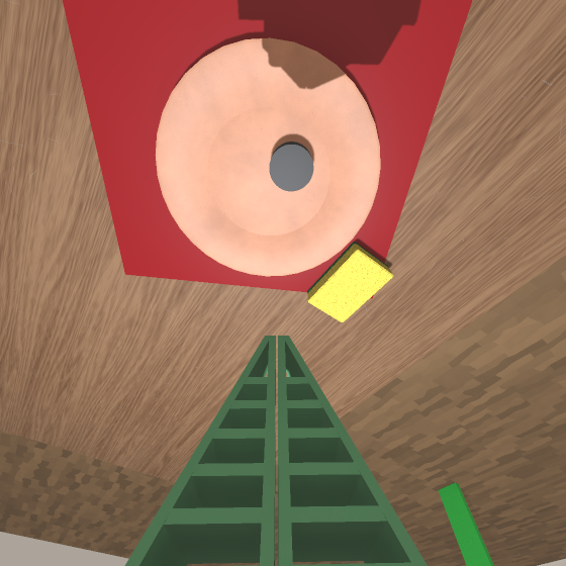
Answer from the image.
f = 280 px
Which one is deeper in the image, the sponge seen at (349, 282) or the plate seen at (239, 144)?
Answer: The sponge.
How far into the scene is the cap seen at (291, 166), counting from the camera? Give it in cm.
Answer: Approximately 30.9cm.
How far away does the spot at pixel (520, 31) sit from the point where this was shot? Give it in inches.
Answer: Approximately 10.5in.
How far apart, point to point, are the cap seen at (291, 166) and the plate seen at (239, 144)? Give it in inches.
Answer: Approximately 2.7in.
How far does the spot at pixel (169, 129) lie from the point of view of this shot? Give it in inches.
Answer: Approximately 11.9in.
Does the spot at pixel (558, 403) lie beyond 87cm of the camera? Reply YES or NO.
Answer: YES.
